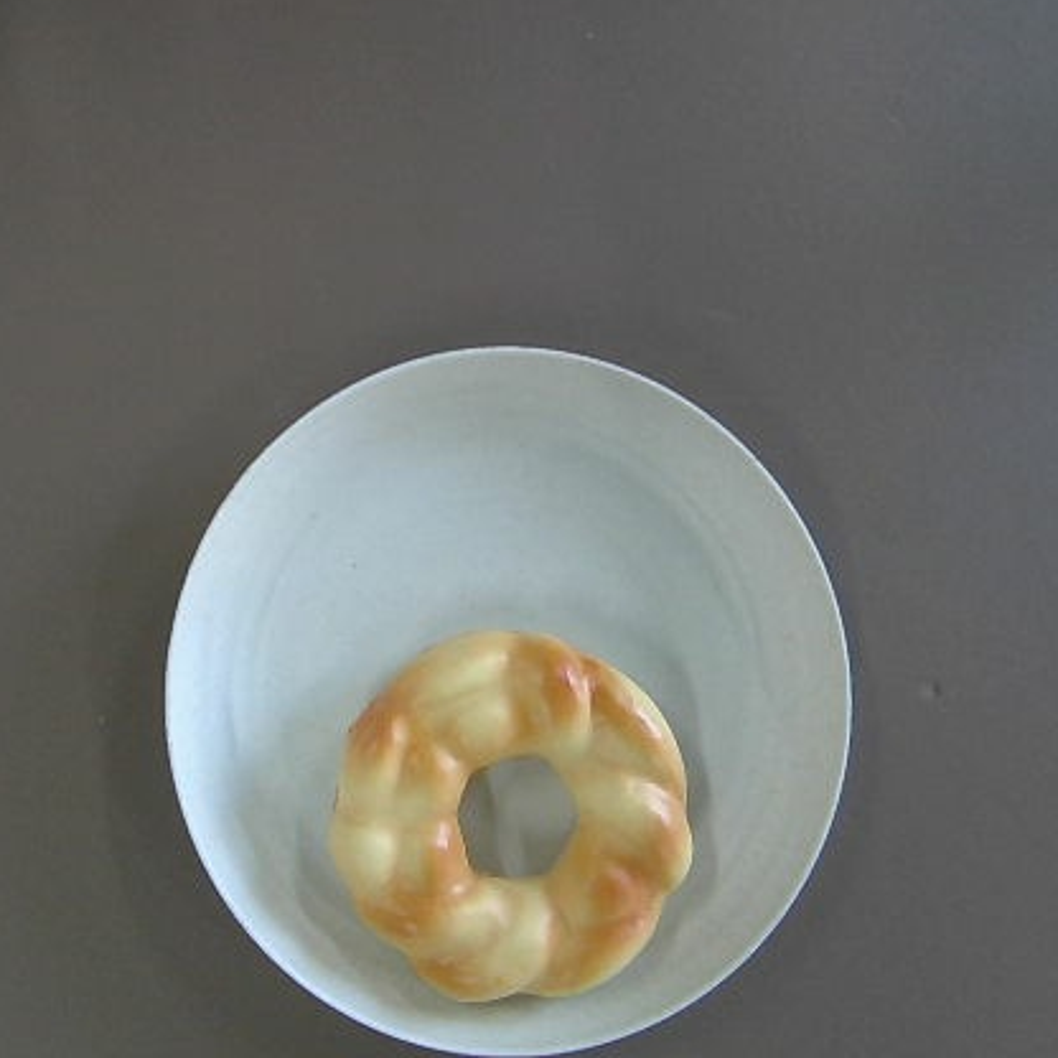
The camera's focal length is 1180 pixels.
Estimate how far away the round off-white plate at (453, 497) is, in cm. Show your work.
Actual span: about 20.2 cm
Opposite edges: (166, 703), (850, 703)
Span in the image = 850 - 166 = 684 px
Distance = focal length * actual span / span in the image = 1180 * 20.2 / 684 = 34.8 cm
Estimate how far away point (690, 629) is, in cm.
36.8
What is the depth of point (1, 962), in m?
0.345
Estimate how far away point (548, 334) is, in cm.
38.2
